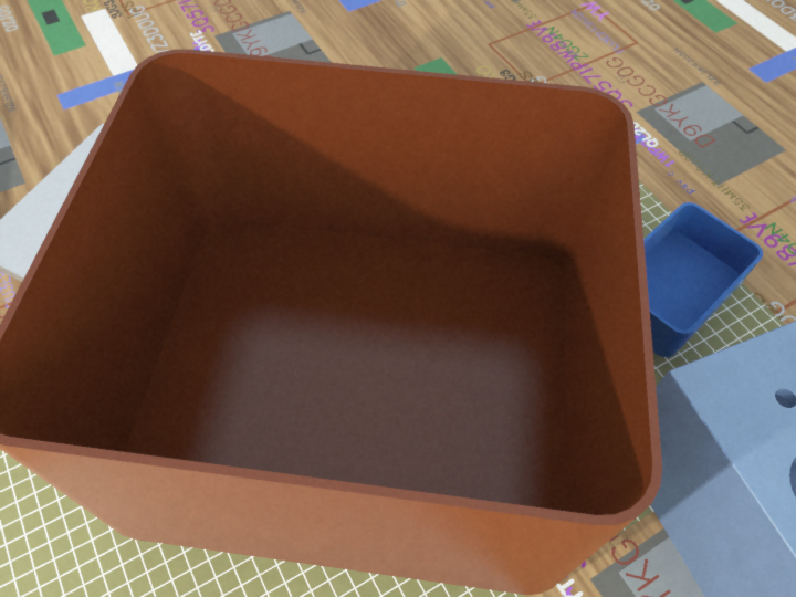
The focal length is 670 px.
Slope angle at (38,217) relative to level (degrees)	0
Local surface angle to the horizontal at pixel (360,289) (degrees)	0
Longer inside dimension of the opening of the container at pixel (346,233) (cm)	21
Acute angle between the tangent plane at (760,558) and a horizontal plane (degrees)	90
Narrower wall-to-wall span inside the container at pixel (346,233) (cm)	18
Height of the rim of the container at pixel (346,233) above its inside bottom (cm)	12
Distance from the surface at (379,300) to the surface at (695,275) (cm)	18
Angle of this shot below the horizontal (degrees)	58
